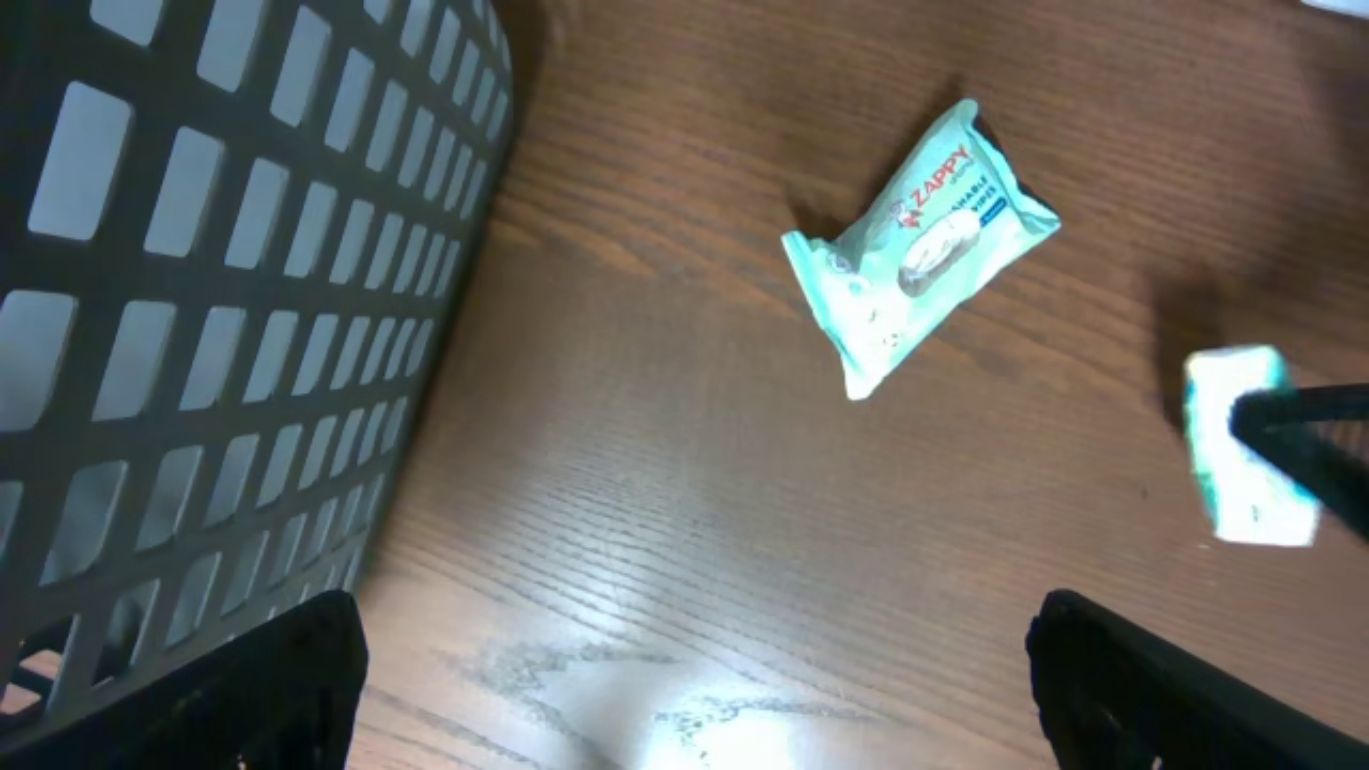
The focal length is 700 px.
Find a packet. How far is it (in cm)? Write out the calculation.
Location: (957, 217)
Edges: (817, 322), (1013, 173)
Apparent size = √((1013 - 817)² + (322 - 173)²) = 246 px
True size ≈ 10.5 cm
Depth = focal length · true size / apparent size = 700 · 10.5 / 246 = 29.9 cm
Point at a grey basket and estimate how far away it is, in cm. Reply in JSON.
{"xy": [253, 142], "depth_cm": 15.8}
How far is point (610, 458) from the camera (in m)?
0.351
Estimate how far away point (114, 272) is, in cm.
13.1
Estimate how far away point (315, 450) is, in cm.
25.0
